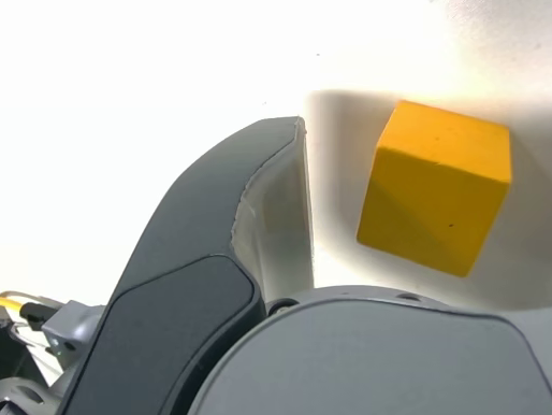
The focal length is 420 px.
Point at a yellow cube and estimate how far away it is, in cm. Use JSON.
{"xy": [438, 184], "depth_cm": 12.7}
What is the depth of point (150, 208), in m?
0.25
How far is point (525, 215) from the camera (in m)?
0.16
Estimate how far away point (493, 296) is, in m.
0.19
